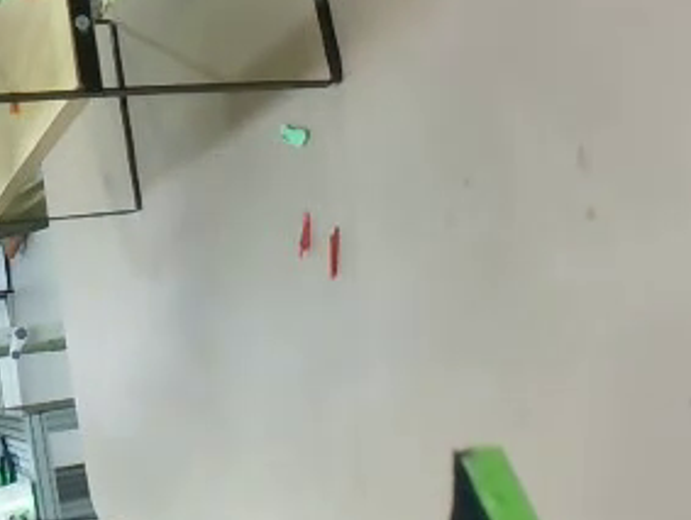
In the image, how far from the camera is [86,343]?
1085mm

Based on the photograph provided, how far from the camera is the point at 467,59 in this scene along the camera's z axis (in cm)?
41.9

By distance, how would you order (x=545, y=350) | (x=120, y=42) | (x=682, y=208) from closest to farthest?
1. (x=682, y=208)
2. (x=545, y=350)
3. (x=120, y=42)

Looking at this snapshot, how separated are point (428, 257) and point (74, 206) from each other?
2.309 ft

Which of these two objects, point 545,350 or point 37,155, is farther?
point 37,155

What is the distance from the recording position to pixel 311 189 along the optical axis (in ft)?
1.848

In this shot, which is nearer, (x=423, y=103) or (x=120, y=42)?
(x=423, y=103)

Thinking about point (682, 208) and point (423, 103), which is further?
point (423, 103)

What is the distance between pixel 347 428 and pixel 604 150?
27.5 cm

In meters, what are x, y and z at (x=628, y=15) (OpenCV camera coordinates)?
(0.116, -0.095, 0.331)

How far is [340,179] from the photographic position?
532 mm

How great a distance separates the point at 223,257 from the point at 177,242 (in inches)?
4.08

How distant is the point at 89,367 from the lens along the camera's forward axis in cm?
109.9

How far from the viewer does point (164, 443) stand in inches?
34.16

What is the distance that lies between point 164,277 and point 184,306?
1.90 inches

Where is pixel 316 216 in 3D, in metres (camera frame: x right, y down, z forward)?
(-0.018, -0.028, 0.560)

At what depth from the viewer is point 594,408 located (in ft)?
1.226

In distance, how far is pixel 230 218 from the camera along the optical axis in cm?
66.9

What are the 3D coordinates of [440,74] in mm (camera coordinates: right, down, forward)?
(50, -93, 438)

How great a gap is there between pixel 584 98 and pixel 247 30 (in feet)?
1.043

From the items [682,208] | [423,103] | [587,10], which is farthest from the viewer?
[423,103]

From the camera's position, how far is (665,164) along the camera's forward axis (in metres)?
0.327

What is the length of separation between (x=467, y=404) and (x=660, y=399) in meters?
0.128
